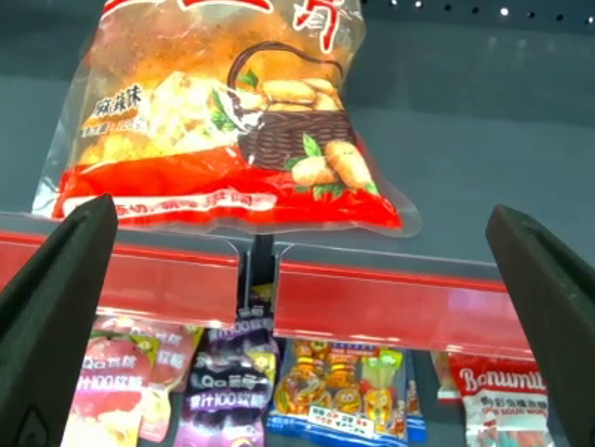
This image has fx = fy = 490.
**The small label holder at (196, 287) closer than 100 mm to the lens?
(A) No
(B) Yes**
A

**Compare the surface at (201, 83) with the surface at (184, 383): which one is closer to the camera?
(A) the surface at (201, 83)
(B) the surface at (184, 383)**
A

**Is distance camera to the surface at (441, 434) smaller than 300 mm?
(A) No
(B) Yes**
A

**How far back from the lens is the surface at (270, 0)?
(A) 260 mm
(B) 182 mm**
A

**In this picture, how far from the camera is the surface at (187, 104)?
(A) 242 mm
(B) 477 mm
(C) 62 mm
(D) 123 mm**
A

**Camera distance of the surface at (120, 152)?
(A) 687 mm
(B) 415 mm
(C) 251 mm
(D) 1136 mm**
C

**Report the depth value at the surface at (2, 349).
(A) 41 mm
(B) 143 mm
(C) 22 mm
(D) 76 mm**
D

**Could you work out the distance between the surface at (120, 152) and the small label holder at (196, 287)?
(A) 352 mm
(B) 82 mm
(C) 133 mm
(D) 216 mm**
B

